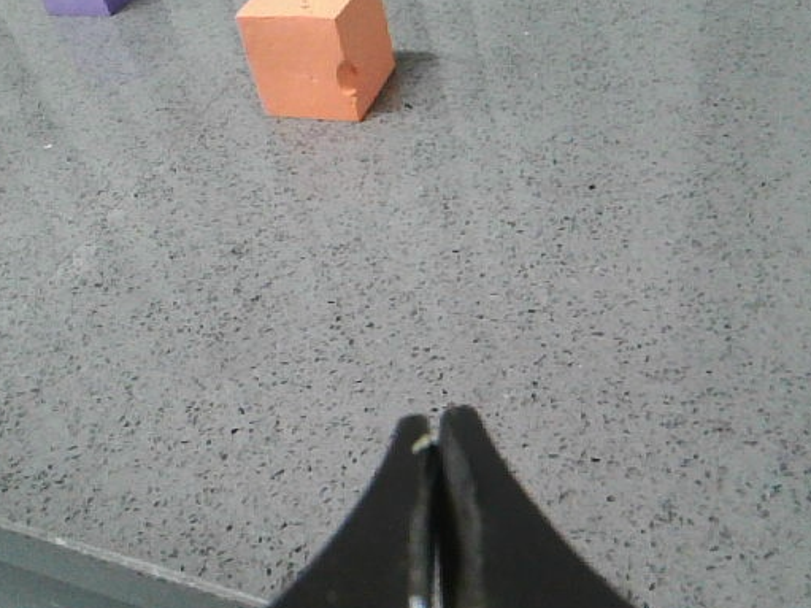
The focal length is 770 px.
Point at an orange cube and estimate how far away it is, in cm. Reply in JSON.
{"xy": [315, 30], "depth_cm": 39.3}
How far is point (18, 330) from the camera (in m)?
0.339
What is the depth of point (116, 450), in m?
0.280
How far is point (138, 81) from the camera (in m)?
0.499
